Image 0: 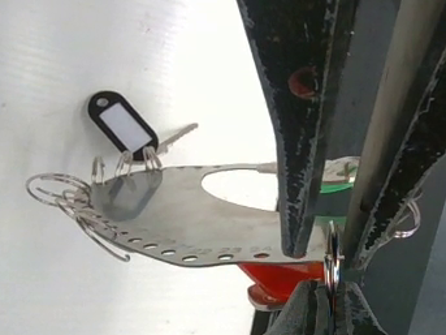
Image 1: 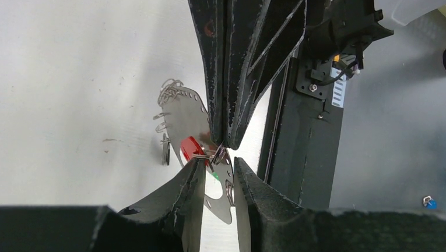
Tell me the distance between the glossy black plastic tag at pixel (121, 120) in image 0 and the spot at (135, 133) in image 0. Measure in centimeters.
About 1.1 centimeters.
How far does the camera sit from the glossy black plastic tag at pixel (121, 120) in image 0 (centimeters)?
About 35.7 centimeters.
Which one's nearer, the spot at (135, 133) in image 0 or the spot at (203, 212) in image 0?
The spot at (203, 212) in image 0.
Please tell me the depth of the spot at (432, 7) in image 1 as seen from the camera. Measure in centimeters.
About 30.8 centimeters.
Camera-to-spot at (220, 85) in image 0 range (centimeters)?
About 37.4 centimeters.
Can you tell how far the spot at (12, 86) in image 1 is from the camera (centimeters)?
About 31.8 centimeters.
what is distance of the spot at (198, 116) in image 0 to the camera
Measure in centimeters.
About 37.4 centimeters.
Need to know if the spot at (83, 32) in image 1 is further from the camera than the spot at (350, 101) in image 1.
No.
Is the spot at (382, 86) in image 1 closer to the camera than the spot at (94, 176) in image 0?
No.
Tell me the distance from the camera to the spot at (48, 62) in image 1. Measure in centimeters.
About 33.4 centimeters.
